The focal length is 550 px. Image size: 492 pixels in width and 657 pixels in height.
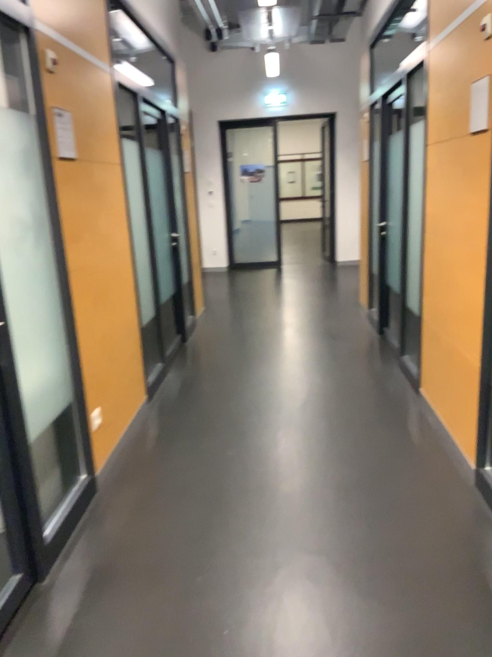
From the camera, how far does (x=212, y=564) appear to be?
6.88 ft

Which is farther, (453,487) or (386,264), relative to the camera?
(386,264)

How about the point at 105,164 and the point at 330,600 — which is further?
the point at 105,164

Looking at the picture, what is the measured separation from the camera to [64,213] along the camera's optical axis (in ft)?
8.33

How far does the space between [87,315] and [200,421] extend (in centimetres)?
106

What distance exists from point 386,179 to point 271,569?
305 centimetres

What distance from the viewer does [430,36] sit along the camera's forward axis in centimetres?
275

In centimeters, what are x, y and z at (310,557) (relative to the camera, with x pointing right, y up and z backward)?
(25, -90, -211)

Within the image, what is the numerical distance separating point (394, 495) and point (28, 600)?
1.57 m

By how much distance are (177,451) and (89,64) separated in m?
2.08

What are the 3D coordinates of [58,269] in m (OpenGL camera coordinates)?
(-0.82, 0.23, -2.42)

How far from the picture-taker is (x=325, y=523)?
7.58 feet

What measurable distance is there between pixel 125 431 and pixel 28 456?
125cm

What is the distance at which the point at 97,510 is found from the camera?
2.52 meters

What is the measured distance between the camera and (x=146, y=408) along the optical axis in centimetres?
358

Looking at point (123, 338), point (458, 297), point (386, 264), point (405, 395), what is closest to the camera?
point (458, 297)

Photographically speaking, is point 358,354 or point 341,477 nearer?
point 341,477

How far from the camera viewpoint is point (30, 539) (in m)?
2.06

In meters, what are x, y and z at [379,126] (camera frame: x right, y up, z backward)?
(1.09, 1.59, -4.46)

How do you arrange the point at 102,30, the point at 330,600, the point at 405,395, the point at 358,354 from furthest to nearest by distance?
the point at 358,354
the point at 405,395
the point at 102,30
the point at 330,600

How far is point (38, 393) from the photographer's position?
2.22 m

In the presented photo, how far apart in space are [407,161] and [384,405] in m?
1.62

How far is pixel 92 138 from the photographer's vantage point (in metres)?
2.82
